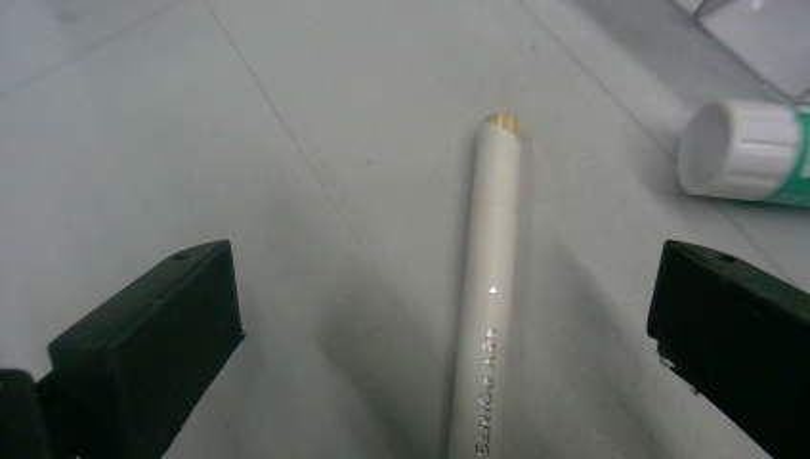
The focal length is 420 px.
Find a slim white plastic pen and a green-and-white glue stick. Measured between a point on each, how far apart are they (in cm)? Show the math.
Slim white plastic pen: pixel (490, 287), depth ≈ 10.5 cm
Green-and-white glue stick: pixel (749, 152), depth ≈ 9.7 cm
Offset across the image ≈ 6.9 cm
Depth offset = 10.5 - 9.7 = 0.8 cm
Straight-line distance = √(offset across the image² + depth offset²) = √(6.9² + 0.8²) = 6.9 cm
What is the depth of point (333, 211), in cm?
12.6
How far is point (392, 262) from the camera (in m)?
0.120
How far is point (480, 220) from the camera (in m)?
0.112
